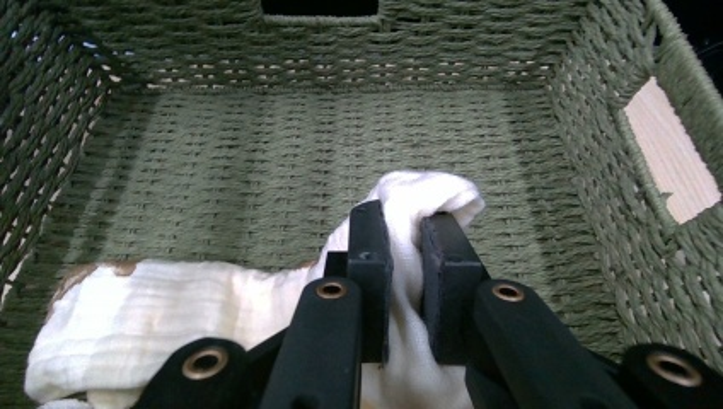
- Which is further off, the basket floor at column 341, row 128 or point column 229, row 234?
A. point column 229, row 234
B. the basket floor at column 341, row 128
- B
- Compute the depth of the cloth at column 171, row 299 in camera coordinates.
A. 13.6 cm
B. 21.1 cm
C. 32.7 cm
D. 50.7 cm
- B
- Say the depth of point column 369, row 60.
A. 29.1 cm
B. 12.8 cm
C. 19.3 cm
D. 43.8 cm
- A
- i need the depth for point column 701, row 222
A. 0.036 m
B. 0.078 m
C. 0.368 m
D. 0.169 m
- D
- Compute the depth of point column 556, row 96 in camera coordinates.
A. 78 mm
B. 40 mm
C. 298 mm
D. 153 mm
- C
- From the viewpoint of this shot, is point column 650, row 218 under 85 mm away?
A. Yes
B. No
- B
